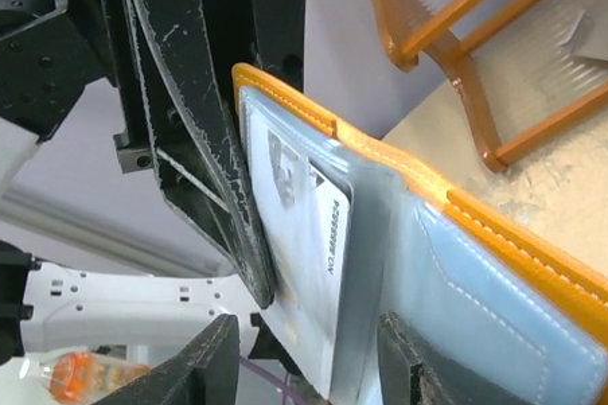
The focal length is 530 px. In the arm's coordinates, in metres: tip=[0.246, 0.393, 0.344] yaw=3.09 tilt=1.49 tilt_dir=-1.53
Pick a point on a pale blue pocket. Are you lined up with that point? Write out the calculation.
Pale blue pocket: at (505, 299)
Spot straight below the gripper: (329, 329)
Offset right in the image ≈ 0.061 m
Offset up in the image ≈ -0.020 m (measured in the arm's xy plane; from this camera angle, the point appears above the landing spot)
Image right, in the arm's axes = (cos(yaw), sin(yaw)) = (cos(3.09), sin(3.09)) = (-0.999, 0.052)
Image up, in the arm's axes = (-sin(yaw), cos(yaw)) = (-0.052, -0.999)
Move = offset right × image right + offset up × image up = 0.061 × (-0.999, 0.052) + (-0.020) × (-0.052, -0.999) = (-0.060, 0.023) m
New position = tip + move = (0.246, 0.393) + (-0.060, 0.023) = (0.186, 0.416) m
Distance to move = √((-0.060)² + 0.023²) = 0.064 m
Lined up (within 0.02 m)? 0.064 ≥ 0.02, so no
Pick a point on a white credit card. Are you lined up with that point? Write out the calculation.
White credit card: at (306, 237)
Spot straight below the gripper: (329, 329)
Offset right in the image ≈ 0.007 m (measured in the arm's xy plane; from this camera angle, the point appears left of the landing spot)
Offset up in the image ≈ 0.020 m
Image right, in the arm's axes = (cos(yaw), sin(yaw)) = (cos(3.09), sin(3.09)) = (-0.999, 0.052)
Image up, in the arm's axes = (-sin(yaw), cos(yaw)) = (-0.052, -0.999)
Move = offset right × image right + offset up × image up = 0.007 × (-0.999, 0.052) + 0.020 × (-0.052, -0.999) = (-0.008, -0.020) m
New position = tip + move = (0.246, 0.393) + (-0.008, -0.020) = (0.238, 0.373) m
Distance to move = √((-0.008)² + (-0.020)²) = 0.022 m
Lined up (within 0.02 m)? 0.022 ≥ 0.02, so no
